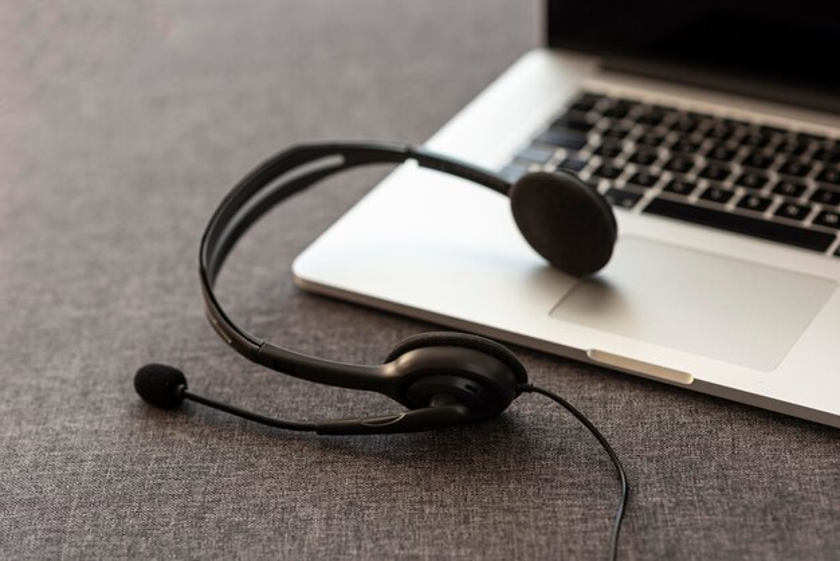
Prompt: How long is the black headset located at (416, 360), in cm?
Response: Looks like 20.5cm.

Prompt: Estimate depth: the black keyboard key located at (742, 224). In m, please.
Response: Around 0.826m.

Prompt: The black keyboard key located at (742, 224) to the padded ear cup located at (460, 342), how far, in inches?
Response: Just about 7.2in.

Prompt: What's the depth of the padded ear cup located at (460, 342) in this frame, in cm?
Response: Approximately 71.1cm.

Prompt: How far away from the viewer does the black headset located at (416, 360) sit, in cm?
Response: About 71.5cm.

